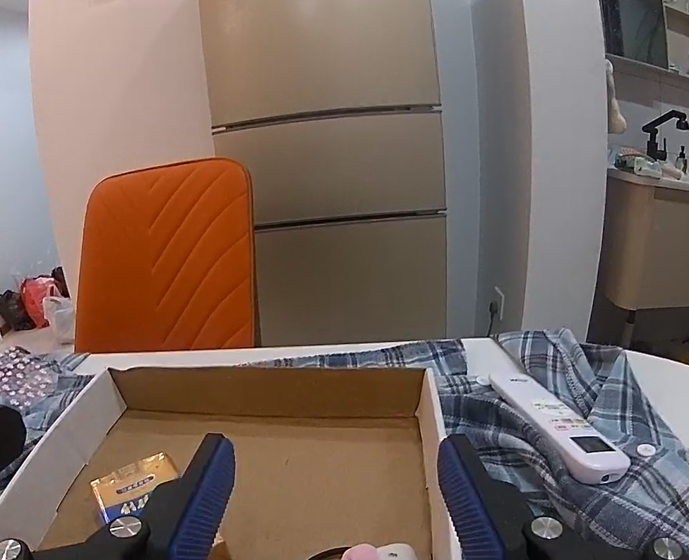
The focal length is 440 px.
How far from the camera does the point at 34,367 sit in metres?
0.352

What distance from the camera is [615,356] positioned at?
300mm

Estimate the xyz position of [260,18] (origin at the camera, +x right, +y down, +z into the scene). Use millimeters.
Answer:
(-183, -593, 836)

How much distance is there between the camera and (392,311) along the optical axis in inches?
42.03

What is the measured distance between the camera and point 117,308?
62.5cm

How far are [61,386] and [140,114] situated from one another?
4.386ft

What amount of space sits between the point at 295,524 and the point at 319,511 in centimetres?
1.6

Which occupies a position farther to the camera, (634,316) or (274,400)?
(634,316)

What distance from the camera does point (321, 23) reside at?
841mm

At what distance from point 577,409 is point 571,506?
4.38 inches

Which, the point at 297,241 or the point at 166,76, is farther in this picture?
the point at 166,76

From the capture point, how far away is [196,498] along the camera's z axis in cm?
8.0

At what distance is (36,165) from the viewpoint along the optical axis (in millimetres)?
2666

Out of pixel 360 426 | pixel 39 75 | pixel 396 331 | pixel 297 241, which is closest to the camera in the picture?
pixel 360 426

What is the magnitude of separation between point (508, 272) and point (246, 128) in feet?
2.793

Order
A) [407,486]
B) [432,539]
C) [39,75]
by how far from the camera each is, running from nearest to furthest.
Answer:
[432,539], [407,486], [39,75]

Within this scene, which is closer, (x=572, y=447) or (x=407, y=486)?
(x=572, y=447)

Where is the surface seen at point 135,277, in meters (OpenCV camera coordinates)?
(-0.318, -0.009, 0.608)

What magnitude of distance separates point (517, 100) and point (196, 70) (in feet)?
3.411

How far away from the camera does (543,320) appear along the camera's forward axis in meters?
1.166

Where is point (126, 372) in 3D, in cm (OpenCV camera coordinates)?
(-16.4, 6.6, 29.2)

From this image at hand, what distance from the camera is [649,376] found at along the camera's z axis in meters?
0.303

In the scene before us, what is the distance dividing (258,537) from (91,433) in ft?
0.495
